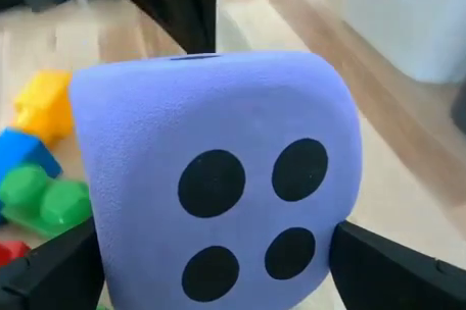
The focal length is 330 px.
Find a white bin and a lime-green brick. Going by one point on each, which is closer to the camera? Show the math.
White bin: pixel (424, 23), depth ~ 20.5 cm
Lime-green brick: pixel (47, 206), depth ~ 16.2 cm
Comparison: 16.2 < 20.5
Closer: lime-green brick
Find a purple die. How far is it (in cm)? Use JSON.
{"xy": [220, 134], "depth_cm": 7.6}
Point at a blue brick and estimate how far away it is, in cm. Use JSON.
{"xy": [17, 149], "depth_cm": 19.8}
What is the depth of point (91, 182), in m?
0.08
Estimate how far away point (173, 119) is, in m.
0.07
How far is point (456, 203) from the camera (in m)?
0.17
